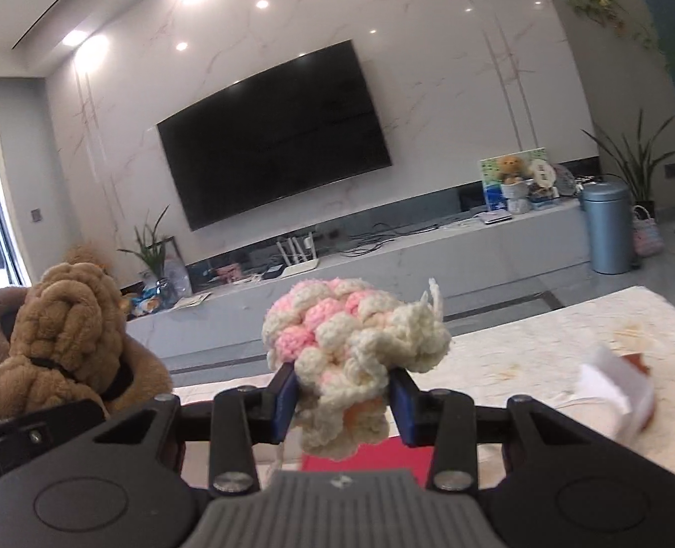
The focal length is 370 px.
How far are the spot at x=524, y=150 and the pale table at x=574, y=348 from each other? 1.55 m
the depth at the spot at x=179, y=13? 1.70 m
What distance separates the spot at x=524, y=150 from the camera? 1.68 m
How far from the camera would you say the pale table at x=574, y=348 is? 0.47 m
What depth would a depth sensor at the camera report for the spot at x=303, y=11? 1.62 m
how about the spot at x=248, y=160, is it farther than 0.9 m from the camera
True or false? true
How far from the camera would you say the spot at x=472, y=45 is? 1.55 m
